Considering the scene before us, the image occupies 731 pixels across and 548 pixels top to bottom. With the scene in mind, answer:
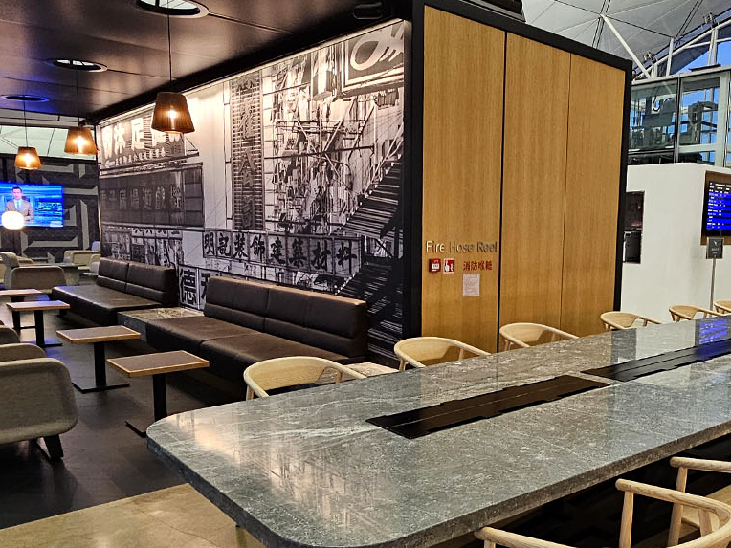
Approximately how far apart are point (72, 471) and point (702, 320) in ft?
13.6

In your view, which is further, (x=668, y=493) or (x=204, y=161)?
(x=204, y=161)

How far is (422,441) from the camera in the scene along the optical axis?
189 centimetres

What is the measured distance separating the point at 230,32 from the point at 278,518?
506 cm

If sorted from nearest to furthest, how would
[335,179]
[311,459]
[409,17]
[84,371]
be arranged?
[311,459], [409,17], [335,179], [84,371]

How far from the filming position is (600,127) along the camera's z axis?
17.5ft

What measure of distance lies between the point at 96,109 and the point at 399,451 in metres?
9.97

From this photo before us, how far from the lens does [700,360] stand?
9.49 feet

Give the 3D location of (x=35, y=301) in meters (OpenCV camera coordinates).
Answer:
(-3.59, 0.33, 7.87)

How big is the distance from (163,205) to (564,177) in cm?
548

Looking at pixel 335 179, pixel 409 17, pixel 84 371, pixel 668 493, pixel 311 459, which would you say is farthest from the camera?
pixel 84 371

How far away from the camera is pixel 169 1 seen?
16.7 ft

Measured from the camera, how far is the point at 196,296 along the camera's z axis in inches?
310

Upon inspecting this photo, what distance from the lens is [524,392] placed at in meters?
2.41

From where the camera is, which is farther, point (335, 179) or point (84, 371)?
point (84, 371)

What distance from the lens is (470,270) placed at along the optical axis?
15.2 ft

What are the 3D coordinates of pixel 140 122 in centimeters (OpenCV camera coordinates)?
(-297, -206, 944)

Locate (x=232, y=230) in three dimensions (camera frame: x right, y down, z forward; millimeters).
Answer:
(-1319, -451, 7032)

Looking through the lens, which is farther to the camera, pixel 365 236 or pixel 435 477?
pixel 365 236

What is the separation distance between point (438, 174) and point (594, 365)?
202cm

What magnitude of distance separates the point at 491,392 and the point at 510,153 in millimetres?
2770

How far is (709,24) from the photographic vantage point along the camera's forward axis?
17.1 m

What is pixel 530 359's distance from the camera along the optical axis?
9.97 ft
